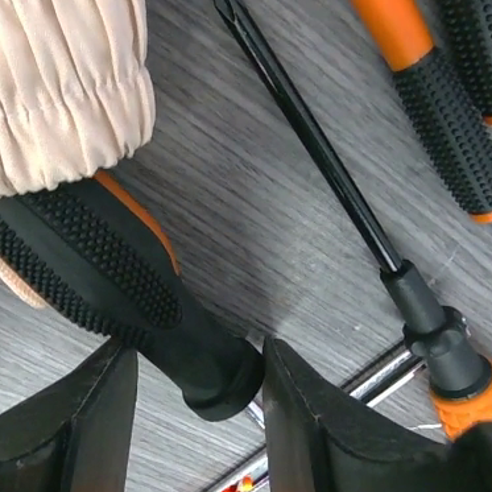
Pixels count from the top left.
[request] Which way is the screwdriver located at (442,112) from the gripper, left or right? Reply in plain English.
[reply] From the hand's current position, the screwdriver located at (442,112) is to the right.
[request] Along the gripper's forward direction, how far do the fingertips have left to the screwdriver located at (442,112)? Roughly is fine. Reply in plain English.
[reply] Only counting the approach direction, the screwdriver located at (442,112) is forward of the fingertip plane by 0.02m.
